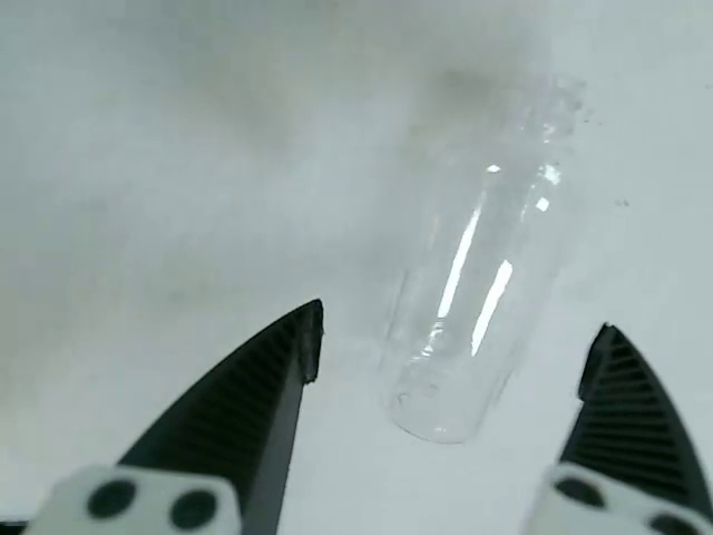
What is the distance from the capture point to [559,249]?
0.171 meters

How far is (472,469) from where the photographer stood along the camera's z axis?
0.211 m

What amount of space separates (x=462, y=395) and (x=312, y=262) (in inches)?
3.13

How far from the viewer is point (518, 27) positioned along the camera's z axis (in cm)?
15.0

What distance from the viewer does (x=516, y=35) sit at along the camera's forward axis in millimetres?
150

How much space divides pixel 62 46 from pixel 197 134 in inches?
1.92

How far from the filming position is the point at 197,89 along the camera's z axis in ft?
0.539

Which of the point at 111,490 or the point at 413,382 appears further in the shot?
the point at 413,382

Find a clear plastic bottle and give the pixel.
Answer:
[485,256]

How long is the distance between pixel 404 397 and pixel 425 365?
0.017m

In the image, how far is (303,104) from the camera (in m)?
0.162

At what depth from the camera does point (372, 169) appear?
16.9 centimetres

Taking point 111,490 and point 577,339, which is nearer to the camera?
point 111,490

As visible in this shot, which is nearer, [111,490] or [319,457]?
[111,490]

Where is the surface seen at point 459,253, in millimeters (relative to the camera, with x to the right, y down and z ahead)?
(32, -5, 177)

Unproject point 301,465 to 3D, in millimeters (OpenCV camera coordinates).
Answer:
(-29, 85, 216)

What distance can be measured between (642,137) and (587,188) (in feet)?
0.071

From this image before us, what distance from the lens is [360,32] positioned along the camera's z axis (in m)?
0.153
